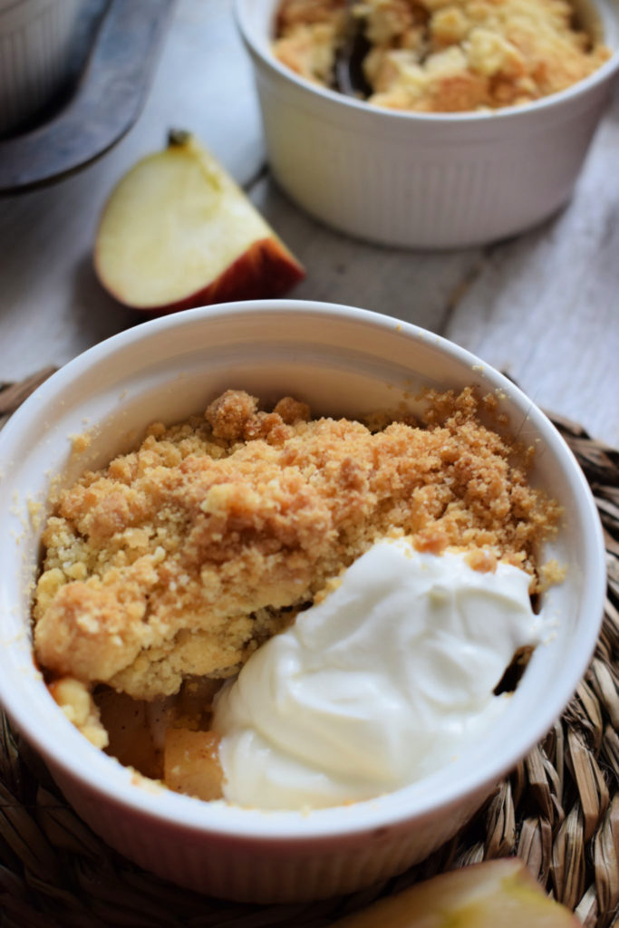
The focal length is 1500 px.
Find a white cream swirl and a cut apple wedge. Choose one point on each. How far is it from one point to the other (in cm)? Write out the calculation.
White cream swirl: pixel (372, 681), depth ≈ 22.4 cm
Cut apple wedge: pixel (188, 236), depth ≈ 32.4 cm
Difference across the image ≈ 8.9 cm
Depth difference = 32.4 − 22.4 = 10.0 cm
Straight-line distance = √(difference across the image² + depth difference²) = √(8.9² + 10.0²) = 13.4 cm
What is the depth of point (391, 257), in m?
0.351
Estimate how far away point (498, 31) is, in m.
0.331
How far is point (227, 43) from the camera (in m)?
0.398
